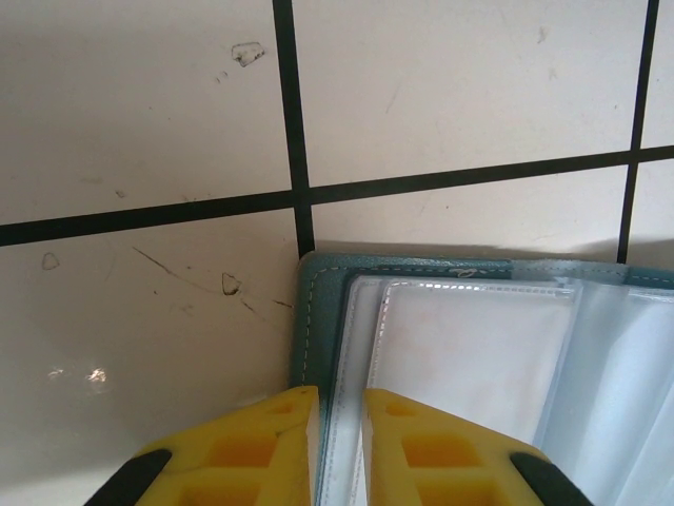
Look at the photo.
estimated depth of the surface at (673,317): 4.7in
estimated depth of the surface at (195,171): 3.4in
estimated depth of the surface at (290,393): 3.3in
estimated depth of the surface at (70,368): 3.4in
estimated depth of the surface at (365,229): 3.9in
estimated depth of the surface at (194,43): 3.1in
